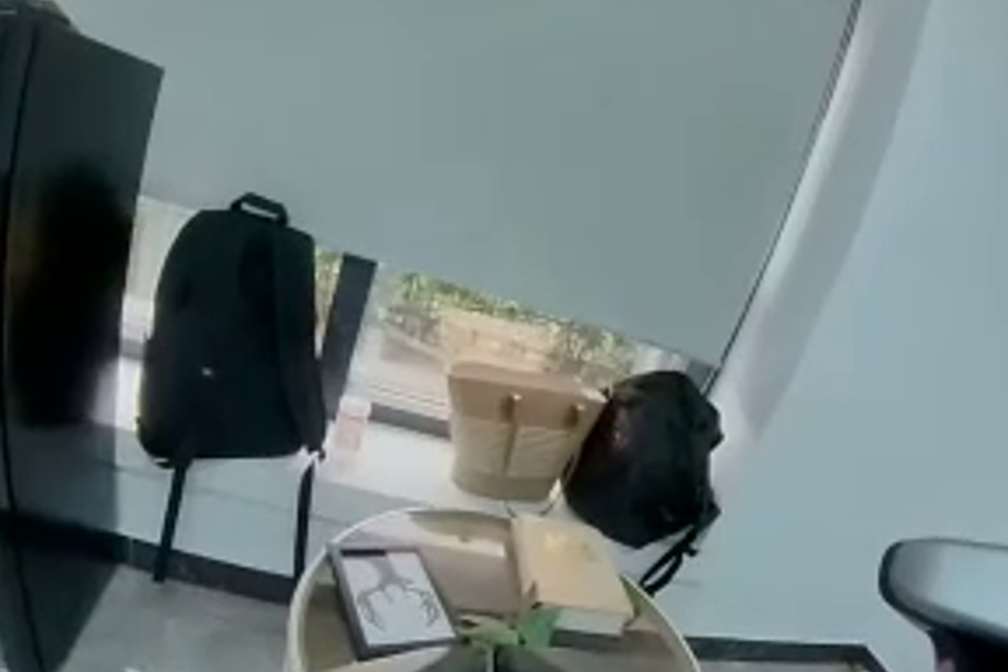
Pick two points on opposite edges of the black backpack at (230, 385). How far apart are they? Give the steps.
Actual size ~ 34.6 cm
Edges: (142, 392), (320, 379)
Size in pixels = sqrt((320 - 142)**2 + (392 - 379)**2) = 178 px
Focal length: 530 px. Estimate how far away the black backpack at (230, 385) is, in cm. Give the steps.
Distance = focal length * actual size / size in pixels = 530 * 34.6 / 178 = 103.0 cm
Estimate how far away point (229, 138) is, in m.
0.99
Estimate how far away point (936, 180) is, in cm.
96.4
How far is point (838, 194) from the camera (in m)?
1.06
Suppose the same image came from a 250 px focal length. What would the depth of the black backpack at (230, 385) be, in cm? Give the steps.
Distance = focal length * actual size / size in pixels = 250 * 34.6 / 178 = 48.6 cm
